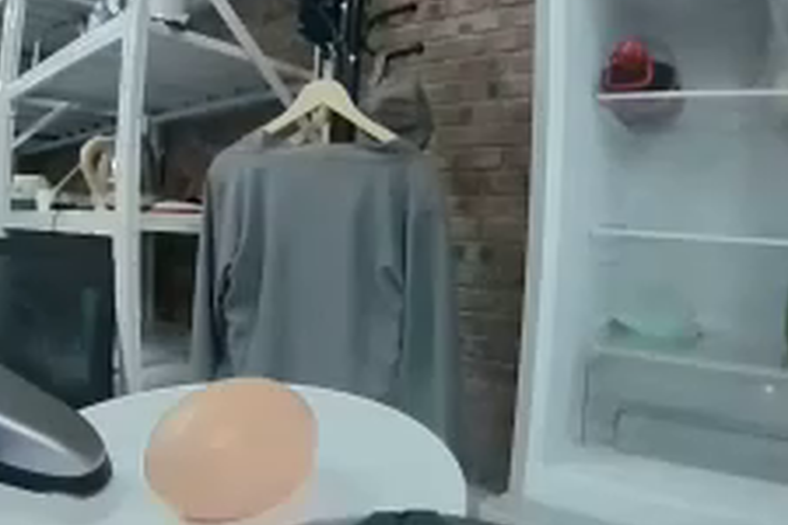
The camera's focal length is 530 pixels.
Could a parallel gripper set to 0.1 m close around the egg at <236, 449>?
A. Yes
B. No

A. Yes

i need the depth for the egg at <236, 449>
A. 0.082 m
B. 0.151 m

B. 0.151 m

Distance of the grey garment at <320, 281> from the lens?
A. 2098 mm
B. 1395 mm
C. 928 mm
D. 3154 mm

C. 928 mm

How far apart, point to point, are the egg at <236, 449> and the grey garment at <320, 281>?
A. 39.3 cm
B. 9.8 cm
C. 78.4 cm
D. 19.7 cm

C. 78.4 cm

